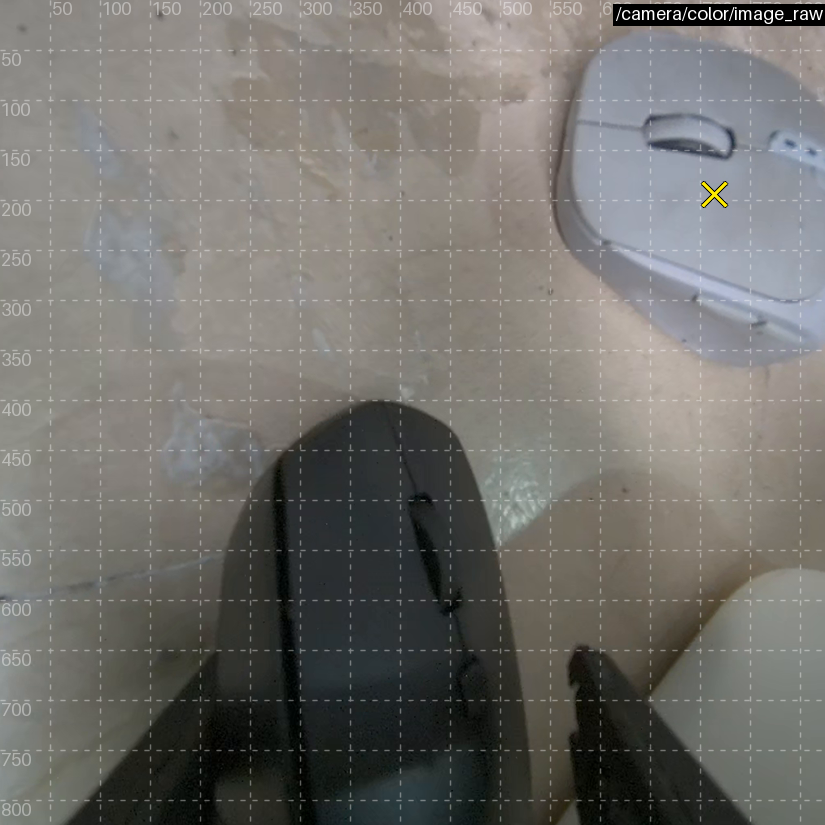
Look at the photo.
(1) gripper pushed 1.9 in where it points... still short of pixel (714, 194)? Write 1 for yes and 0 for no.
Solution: 1
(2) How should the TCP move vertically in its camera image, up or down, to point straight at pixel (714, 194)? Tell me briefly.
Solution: Move up in the image.
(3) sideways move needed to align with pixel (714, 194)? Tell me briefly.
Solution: 2.6 in to the right, roughly.
